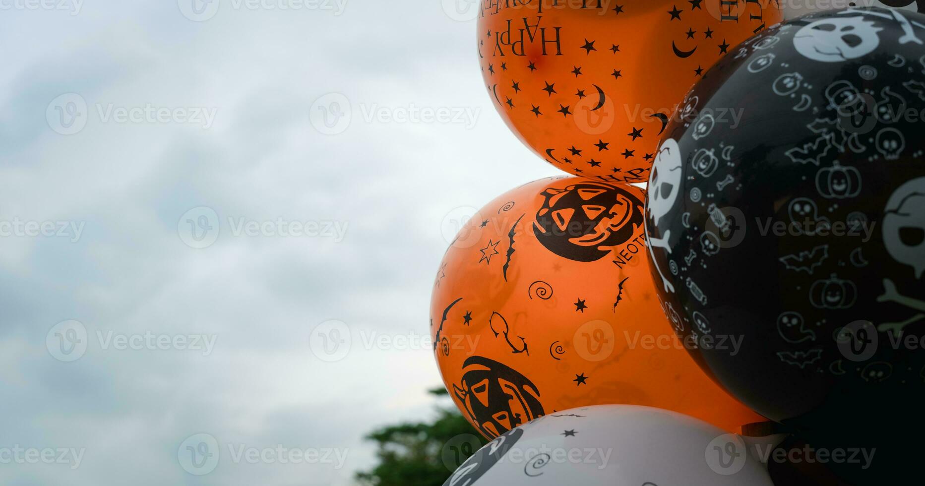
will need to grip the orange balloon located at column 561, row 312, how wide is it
About 22.9 cm.
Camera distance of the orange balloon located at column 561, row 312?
About 81.7 cm.
